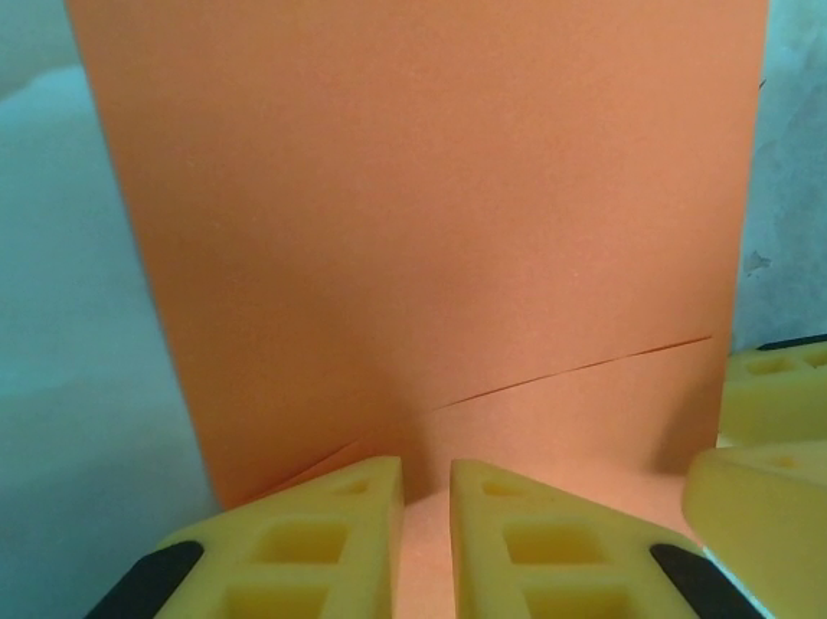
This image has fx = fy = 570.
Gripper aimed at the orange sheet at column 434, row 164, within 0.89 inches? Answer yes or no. No
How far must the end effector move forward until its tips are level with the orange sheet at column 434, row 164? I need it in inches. 0.5
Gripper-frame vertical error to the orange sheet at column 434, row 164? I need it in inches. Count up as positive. 2.0
